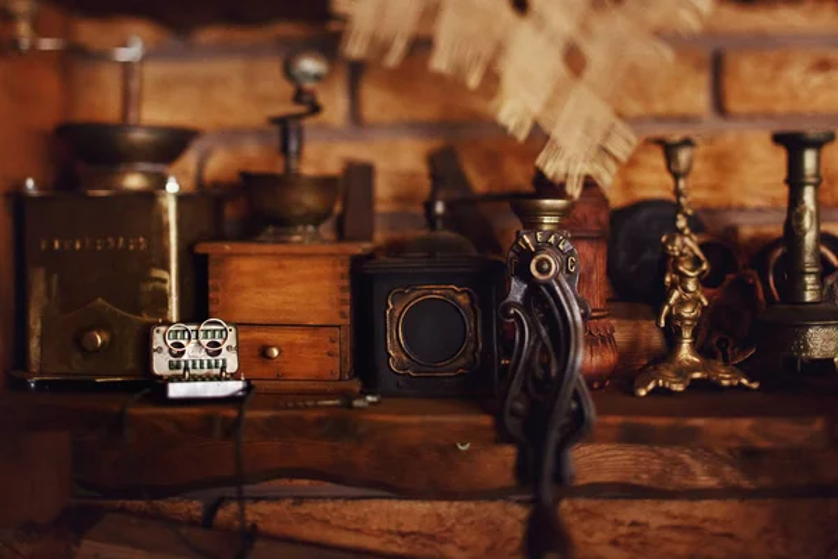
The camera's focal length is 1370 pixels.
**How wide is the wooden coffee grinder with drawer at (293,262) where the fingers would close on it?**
around 106 millimetres

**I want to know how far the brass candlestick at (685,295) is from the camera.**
around 937 millimetres

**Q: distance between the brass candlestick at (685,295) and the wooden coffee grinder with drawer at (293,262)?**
around 268 millimetres

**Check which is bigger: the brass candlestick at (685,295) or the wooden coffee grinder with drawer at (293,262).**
the wooden coffee grinder with drawer

